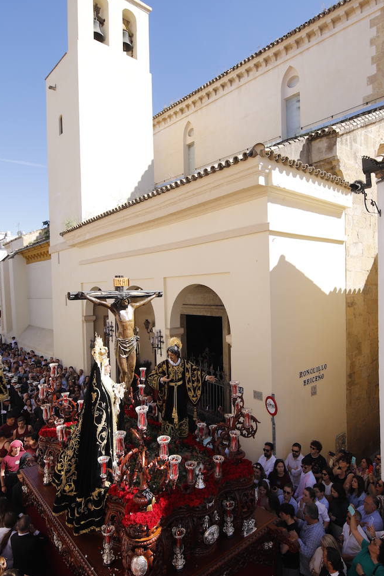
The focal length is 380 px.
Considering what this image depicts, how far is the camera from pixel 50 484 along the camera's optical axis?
5.25m

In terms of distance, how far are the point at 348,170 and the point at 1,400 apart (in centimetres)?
976

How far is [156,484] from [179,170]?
15.5m

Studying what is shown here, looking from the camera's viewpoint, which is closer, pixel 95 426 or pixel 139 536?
pixel 139 536

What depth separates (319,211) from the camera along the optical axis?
25.7ft

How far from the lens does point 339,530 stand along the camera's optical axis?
4814 mm

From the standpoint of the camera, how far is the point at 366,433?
8872 millimetres

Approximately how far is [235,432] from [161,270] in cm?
516

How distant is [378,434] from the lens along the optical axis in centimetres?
976

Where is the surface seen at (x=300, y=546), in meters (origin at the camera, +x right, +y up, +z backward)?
(1.30, -3.08, -4.47)

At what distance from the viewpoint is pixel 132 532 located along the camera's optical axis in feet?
10.9

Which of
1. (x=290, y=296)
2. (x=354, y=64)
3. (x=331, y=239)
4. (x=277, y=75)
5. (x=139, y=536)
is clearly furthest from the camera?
(x=277, y=75)

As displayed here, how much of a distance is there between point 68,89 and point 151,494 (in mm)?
14993

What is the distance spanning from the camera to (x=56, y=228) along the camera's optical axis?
15.5 meters

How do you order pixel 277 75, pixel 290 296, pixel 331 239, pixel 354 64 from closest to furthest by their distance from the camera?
pixel 290 296
pixel 331 239
pixel 354 64
pixel 277 75

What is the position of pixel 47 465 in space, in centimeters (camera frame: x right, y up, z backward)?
(-197, -242, -527)

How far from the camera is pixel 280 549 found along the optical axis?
15.0 feet

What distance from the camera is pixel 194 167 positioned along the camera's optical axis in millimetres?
17276

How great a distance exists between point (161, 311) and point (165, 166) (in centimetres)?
1125

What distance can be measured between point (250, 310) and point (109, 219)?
5.96m

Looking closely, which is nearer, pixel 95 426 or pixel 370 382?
pixel 95 426

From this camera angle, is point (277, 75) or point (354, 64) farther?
point (277, 75)

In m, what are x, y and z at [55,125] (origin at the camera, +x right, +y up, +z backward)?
(-5.46, 6.51, -15.60)
